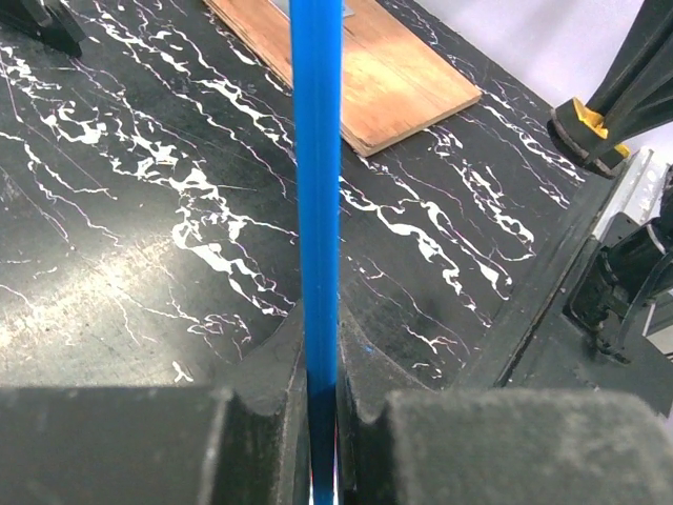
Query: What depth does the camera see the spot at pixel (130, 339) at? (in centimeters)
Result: 26.4 centimetres
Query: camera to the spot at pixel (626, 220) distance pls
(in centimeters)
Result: 52.3 centimetres
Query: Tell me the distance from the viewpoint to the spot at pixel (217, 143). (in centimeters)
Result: 37.5 centimetres
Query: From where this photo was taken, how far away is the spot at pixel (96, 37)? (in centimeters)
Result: 39.5 centimetres
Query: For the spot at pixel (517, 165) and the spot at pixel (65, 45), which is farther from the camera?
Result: The spot at pixel (517, 165)
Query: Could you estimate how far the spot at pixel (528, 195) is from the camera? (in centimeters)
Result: 49.0 centimetres
